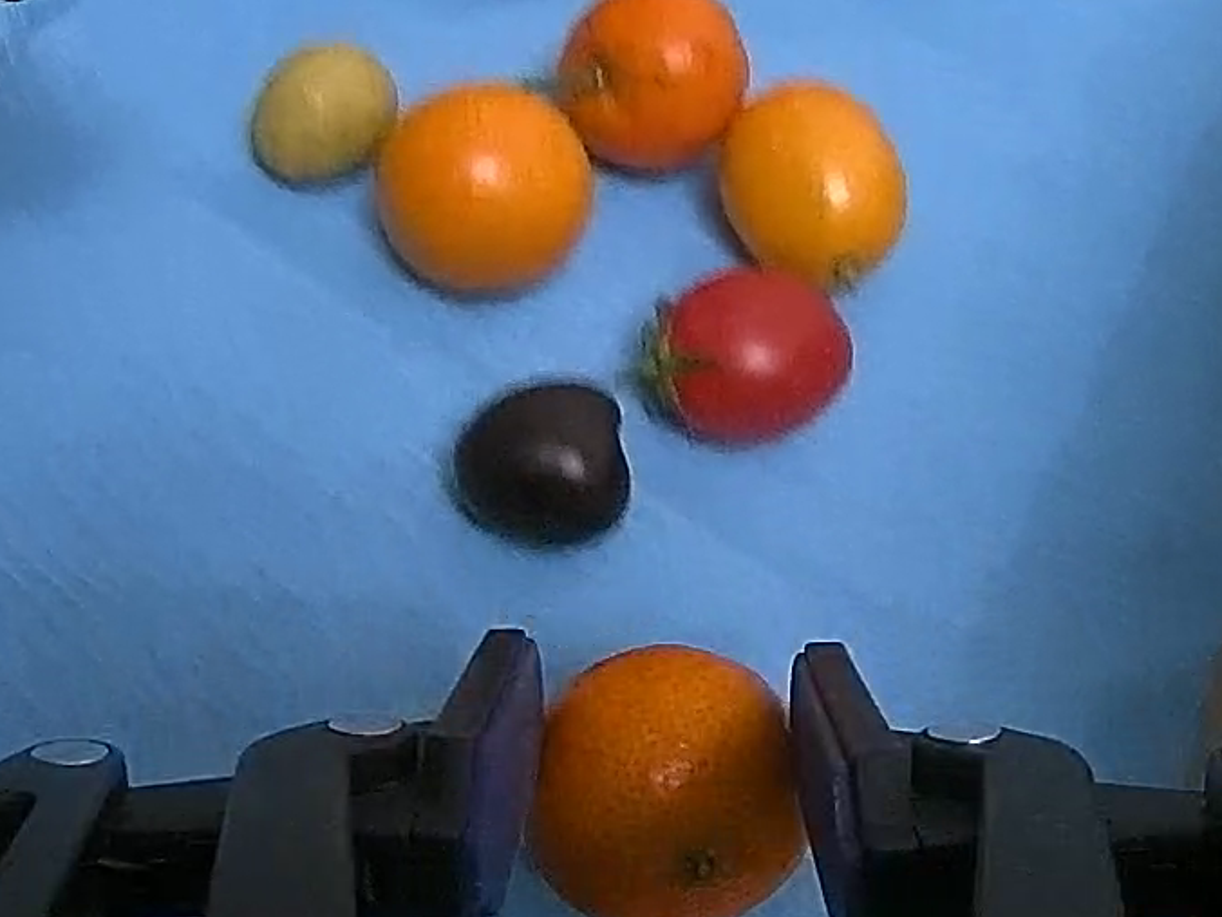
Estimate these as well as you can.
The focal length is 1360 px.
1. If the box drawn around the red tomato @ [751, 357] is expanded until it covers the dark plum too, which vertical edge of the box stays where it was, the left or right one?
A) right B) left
A) right
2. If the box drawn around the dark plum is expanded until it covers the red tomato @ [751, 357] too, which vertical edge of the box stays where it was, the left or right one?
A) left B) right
A) left
